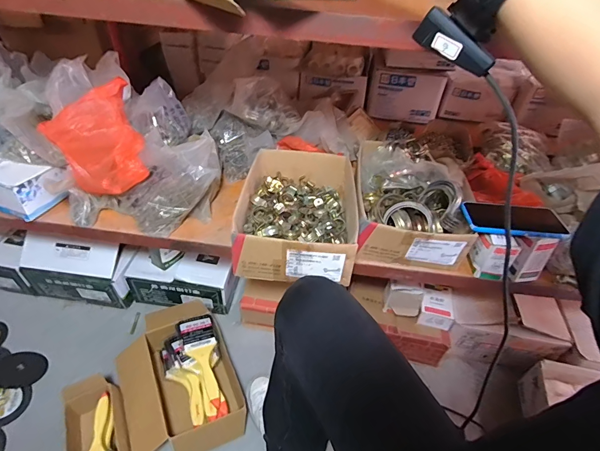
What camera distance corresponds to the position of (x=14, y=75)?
0.687m

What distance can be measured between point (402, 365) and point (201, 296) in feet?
1.846

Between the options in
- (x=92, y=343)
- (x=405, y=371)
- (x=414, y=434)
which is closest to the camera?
(x=414, y=434)

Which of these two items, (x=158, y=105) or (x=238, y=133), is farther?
(x=238, y=133)

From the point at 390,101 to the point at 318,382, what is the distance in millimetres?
863

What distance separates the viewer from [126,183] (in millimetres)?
627

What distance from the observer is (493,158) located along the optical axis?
85.3 cm

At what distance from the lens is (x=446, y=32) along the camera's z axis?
11.45 inches

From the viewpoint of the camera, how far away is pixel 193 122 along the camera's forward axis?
79.2cm

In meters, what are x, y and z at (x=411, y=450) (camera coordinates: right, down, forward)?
(0.121, 0.243, 0.381)

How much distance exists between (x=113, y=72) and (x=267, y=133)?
324 millimetres

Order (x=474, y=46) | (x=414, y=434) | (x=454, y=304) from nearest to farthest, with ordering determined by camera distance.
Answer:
1. (x=474, y=46)
2. (x=414, y=434)
3. (x=454, y=304)

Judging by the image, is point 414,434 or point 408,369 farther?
point 408,369

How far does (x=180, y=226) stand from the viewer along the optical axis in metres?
0.697

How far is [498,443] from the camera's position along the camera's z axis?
360 millimetres

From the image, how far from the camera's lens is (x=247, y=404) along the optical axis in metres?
0.735

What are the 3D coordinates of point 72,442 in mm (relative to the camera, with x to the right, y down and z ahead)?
(-413, 392, 638)

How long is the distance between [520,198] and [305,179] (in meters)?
0.431

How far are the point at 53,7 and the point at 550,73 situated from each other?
1.666ft

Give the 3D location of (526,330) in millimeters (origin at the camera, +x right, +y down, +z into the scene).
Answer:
(471, 217, 732)

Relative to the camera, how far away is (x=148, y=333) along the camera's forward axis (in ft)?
2.547

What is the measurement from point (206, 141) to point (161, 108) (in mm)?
111

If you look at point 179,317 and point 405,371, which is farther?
point 179,317
